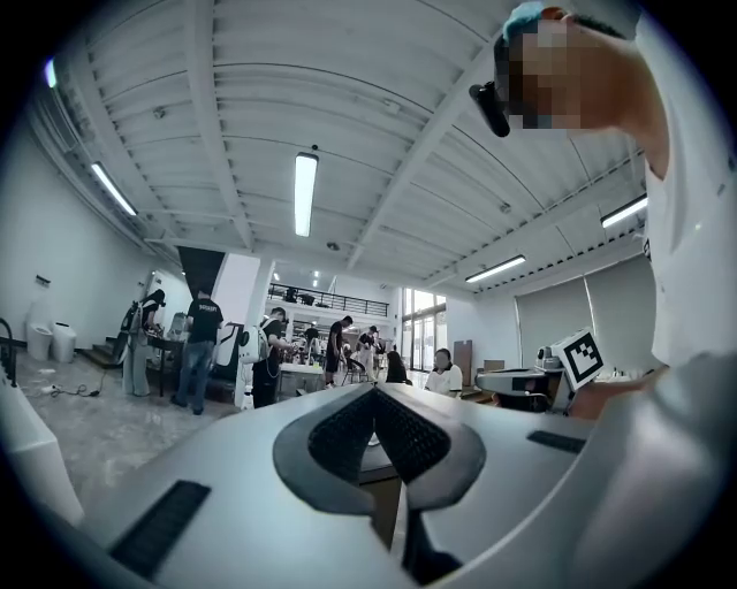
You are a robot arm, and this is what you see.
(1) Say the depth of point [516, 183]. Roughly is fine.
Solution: 4 ft.
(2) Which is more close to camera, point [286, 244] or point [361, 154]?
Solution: Point [361, 154].
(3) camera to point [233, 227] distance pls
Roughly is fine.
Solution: 8 ft.
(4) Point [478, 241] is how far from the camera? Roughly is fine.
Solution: 8 ft.
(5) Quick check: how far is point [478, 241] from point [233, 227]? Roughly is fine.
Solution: 13 ft.
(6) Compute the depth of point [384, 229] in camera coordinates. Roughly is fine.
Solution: 8 ft.
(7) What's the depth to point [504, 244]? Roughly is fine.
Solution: 7 ft.
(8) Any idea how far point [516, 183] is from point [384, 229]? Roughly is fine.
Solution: 6 ft.
